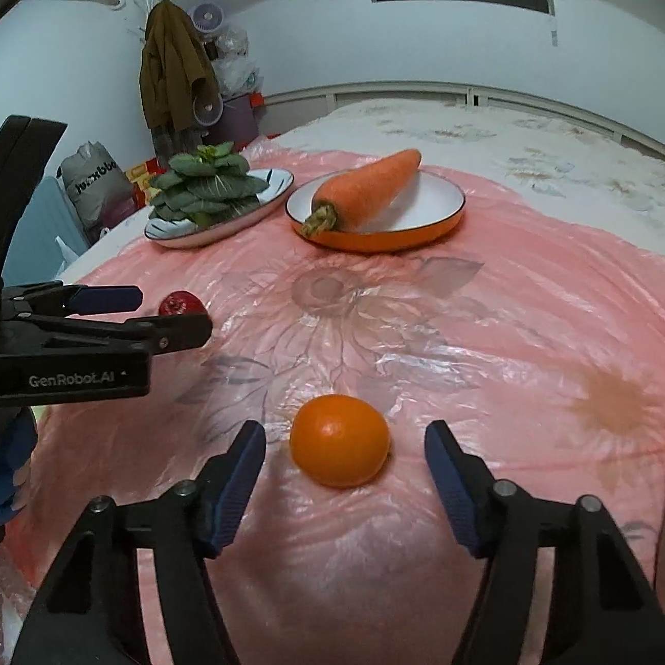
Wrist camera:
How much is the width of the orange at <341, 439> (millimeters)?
40
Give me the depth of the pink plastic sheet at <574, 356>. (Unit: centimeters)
14.6
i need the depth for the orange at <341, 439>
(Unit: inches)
4.5
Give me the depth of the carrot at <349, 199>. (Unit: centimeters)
22.5
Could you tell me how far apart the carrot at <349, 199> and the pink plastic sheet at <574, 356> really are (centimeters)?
19.1
